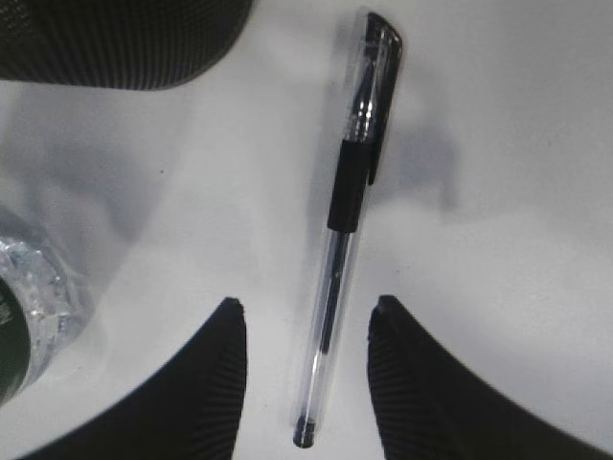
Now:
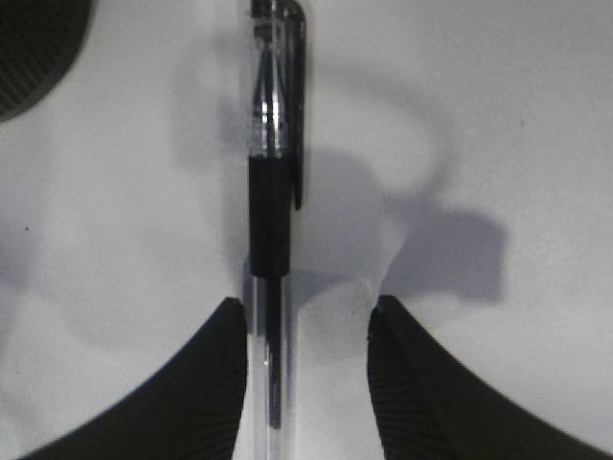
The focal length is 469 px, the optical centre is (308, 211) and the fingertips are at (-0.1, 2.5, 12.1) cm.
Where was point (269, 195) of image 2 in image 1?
[353, 170]
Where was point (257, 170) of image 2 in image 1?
[347, 151]
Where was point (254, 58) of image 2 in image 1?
[361, 69]
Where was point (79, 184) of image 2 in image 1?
[209, 142]
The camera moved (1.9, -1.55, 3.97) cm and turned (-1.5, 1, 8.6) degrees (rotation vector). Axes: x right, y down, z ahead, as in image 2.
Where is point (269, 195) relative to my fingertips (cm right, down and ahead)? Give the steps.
Same point in image 1: (353, 170)
Lens distortion: small
Corrected for the turn = (353, 170) rotated by (1.5, -1, -8.6) degrees = (337, 152)
Parallax in x = 337 - 269 = 68 px
Pixels from centre = 337 - 308 = 29 px
Depth = (focal length × move right - pixels from centre × move ahead) / parallax = (469 × 1.9 - 29 × 3.97) / 68 = (891.1 - 115.13) / 68 = 775.97 / 68 = 11.4 cm
Right of the camera = (x - centre x) × depth / focal length = (269 - 308) × 11.4 / 469 = -0.9 cm
Down from the camera = (y - centre y) × depth / focal length = (195 - 211) × 11.4 / 469 = -0.4 cm
From the fingertips = (right, down, depth) - fingertips = (-0.9, -0.4, 11.4) - (-0.1, 2.5, 12.1) = (-0.8, -2.9, -0.7) cm
Between the fingers? no
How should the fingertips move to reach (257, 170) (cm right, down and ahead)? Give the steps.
Same point in image 1: (347, 151)
Lens distortion: small
Corrected for the turn = (347, 151) rotated by (1.5, -1, -8.6) degrees = (329, 134)
Parallax in x = 329 - 257 = 72 px
Pixels from centre = 329 - 308 = 21 px
Depth = (focal length × move right - pixels from centre × move ahead) / parallax = (469 × 1.9 - 21 × 3.97) / 72 = (891.1 - 83.37) / 72 = 807.73 / 72 = 11.2 cm
Right of the camera = (x - centre x) × depth / focal length = (257 - 308) × 11.2 / 469 = -1.2 cm
Down from the camera = (y - centre y) × depth / focal length = (170 - 211) × 11.2 / 469 = -1.0 cm
From the fingertips = (right, down, depth) - fingertips = (-1.2, -1.0, 11.2) - (-0.1, 2.5, 12.1) = (-1.1, -3.5, -0.9) cm
Between the fingers? no
